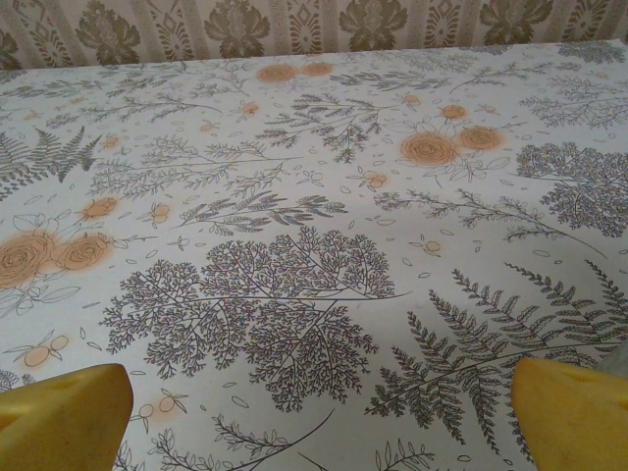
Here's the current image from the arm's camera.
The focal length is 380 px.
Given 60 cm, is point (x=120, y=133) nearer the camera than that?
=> Yes
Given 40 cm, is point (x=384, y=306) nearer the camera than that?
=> Yes
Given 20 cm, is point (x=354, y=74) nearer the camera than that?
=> No
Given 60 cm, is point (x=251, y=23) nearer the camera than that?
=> Yes
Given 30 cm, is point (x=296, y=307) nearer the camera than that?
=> Yes
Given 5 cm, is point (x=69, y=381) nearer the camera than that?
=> No
